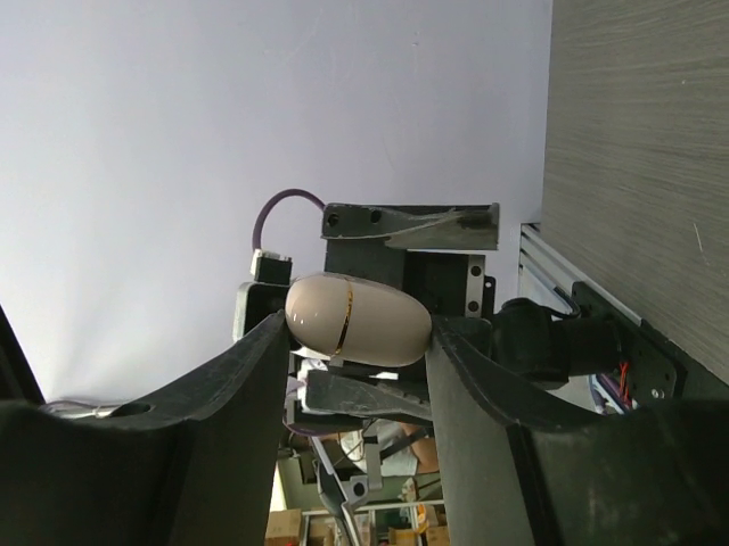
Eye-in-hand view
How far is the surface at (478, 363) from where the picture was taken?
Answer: 0.099 m or so.
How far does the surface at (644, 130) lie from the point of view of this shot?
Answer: Its depth is about 0.406 m.
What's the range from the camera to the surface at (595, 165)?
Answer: 0.500 m.
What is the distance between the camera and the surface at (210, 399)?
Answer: It's roughly 0.078 m from the lens.
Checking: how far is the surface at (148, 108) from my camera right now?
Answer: 0.649 m from the camera.
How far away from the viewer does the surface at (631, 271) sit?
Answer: Maybe 0.447 m.
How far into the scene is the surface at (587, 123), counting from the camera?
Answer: It's about 0.508 m away.
